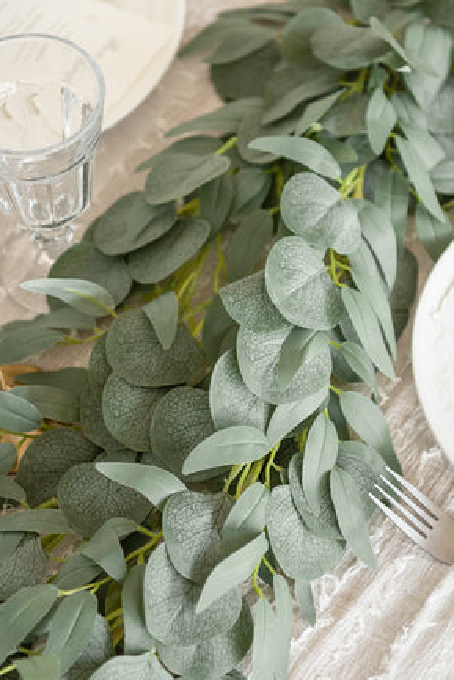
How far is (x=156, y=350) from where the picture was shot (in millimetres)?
528

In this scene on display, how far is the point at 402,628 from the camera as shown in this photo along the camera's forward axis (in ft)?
1.70

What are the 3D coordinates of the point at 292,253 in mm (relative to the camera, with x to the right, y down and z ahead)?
(35, -46, 511)

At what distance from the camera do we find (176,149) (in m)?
0.68

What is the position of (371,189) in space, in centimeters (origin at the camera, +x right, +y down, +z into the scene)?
(10, -10, 65)

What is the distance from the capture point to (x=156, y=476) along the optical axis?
0.46 meters

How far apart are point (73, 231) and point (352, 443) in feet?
0.74

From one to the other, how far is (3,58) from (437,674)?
42cm

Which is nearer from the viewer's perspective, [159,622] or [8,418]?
[159,622]

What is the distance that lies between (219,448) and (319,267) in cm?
12

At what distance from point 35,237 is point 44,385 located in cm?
10

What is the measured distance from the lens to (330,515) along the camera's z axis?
0.50m

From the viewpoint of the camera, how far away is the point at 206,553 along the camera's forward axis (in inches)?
17.9

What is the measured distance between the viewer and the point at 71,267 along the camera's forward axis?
0.61m

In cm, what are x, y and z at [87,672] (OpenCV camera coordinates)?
(-6, 15, 44)

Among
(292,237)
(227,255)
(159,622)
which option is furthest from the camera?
(227,255)

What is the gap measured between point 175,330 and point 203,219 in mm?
124

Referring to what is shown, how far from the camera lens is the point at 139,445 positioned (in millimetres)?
510

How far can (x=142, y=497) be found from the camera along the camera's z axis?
19.6 inches

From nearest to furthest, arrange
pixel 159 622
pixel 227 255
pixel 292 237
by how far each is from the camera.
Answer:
pixel 159 622 → pixel 292 237 → pixel 227 255

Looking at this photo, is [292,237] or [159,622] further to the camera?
[292,237]

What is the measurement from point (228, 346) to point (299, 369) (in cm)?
5
